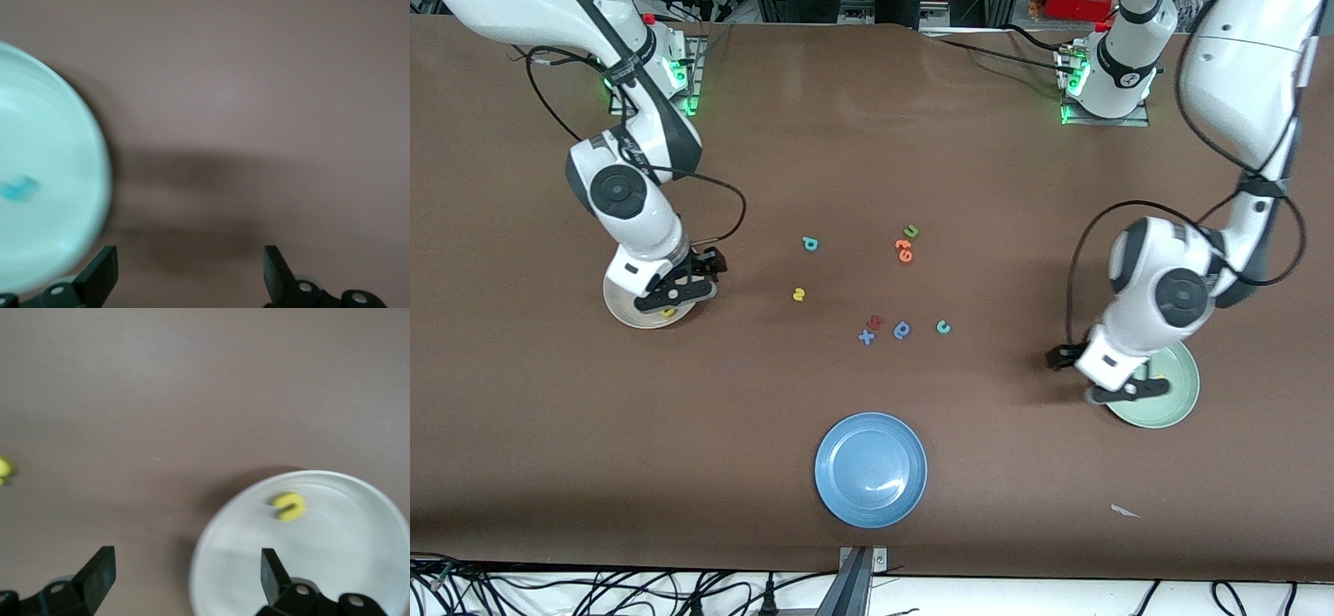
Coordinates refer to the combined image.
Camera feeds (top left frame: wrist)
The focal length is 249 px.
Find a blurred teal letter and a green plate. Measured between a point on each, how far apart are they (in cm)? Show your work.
Blurred teal letter: pixel (18, 188), depth ≈ 21.0 cm
Green plate: pixel (58, 128), depth ≈ 20.4 cm
Difference in the image plane ≈ 6.3 cm
Depth difference = 21.0 - 20.4 = 0.6 cm
Distance = sqrt(difference in the image plane^2 + depth difference^2) = sqrt(6.3^2 + 0.6^2) = 6.3 cm
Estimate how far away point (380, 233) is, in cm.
23.0
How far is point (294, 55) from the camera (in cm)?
21.2
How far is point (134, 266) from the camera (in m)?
0.227
